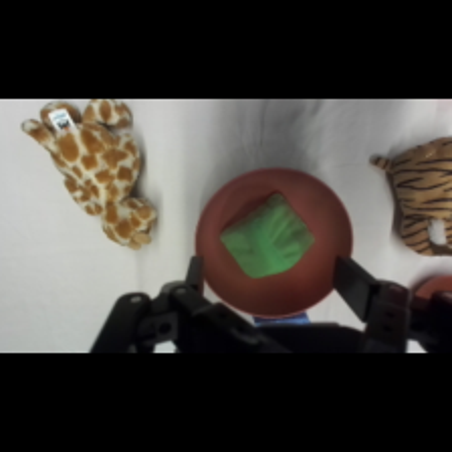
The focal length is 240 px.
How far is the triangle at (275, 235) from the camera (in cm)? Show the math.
Actual span ≈ 8.7 cm
Edge pixels: (239, 263), (299, 218)
Apparent span = √((299 - 239)² + (263 - 218)²) = 75 px
Distance = focal length · actual span / apparent span = 240 · 8.7 / 75 = 27.8 cm
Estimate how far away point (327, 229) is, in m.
0.287
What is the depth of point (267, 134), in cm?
30.2
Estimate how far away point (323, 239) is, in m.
0.295
